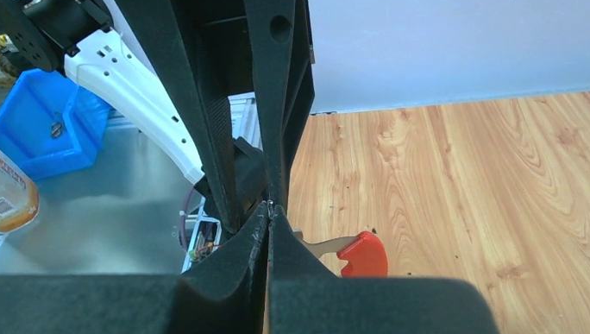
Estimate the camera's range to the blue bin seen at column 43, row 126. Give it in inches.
Relative to the camera, the blue bin seen at column 43, row 126 sits at a depth of 29.8 in.
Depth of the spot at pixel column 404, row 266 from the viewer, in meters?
From where the picture was taken, the spot at pixel column 404, row 266 is about 0.470 m away.
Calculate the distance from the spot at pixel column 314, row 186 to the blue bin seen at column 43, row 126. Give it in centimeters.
The distance separating the spot at pixel column 314, row 186 and the blue bin seen at column 43, row 126 is roughly 59.6 cm.
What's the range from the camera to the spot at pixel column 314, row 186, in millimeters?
From where the picture was taken, the spot at pixel column 314, row 186 is about 580 mm away.
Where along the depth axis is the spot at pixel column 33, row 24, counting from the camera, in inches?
From the viewpoint of this photo, the spot at pixel column 33, row 24 is 14.3 in away.
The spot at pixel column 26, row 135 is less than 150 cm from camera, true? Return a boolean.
true
